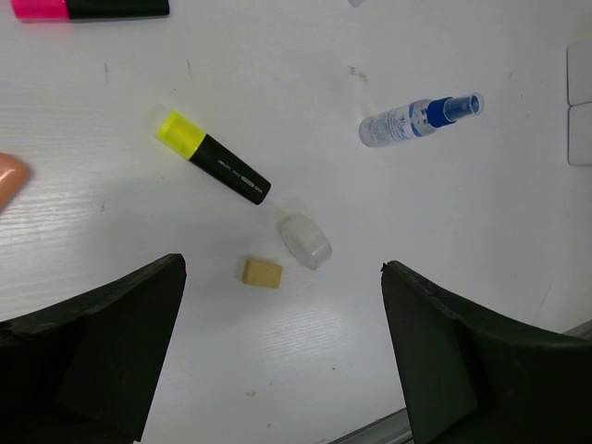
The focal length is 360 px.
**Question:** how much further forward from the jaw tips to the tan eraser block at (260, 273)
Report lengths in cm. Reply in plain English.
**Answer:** Along the tool axis, the tan eraser block at (260, 273) sits beyond the tool tip by 9.3 centimetres.

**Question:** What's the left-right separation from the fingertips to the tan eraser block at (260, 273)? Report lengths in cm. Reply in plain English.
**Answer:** Lining my fingers up with the tan eraser block at (260, 273) takes a sideways move of 2.7 centimetres to the left.

